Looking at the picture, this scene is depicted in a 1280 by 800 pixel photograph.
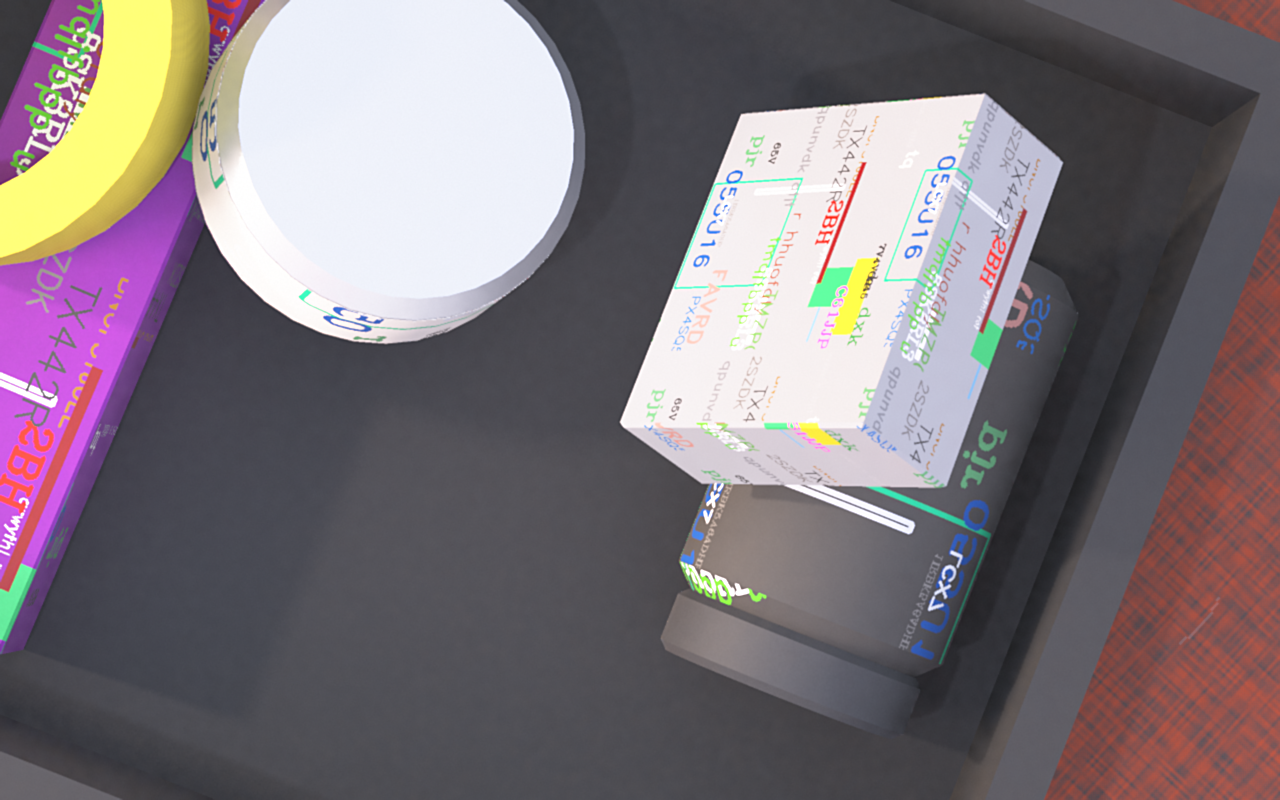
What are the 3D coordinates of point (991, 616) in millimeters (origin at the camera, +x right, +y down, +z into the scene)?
(84, 51, 923)

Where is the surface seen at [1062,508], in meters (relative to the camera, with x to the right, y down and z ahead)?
(0.101, 0.026, 0.924)

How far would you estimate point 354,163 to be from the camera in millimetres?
858

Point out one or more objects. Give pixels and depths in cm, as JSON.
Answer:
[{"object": "box", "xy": [844, 294], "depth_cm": 81.6}]

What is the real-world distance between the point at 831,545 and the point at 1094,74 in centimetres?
14.0

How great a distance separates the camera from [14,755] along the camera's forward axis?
0.85 meters

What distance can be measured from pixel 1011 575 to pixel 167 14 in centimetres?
24.3

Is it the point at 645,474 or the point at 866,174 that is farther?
the point at 645,474

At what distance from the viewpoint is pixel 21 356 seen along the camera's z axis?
0.89 meters

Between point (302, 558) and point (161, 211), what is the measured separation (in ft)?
0.30

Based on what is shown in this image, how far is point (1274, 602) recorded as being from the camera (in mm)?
927

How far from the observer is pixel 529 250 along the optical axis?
86.7cm

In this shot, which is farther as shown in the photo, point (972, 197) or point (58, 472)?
point (58, 472)

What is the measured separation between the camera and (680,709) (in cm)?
92.3

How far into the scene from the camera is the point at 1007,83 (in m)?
0.93

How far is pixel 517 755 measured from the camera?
3.025ft

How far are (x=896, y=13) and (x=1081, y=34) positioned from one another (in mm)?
70
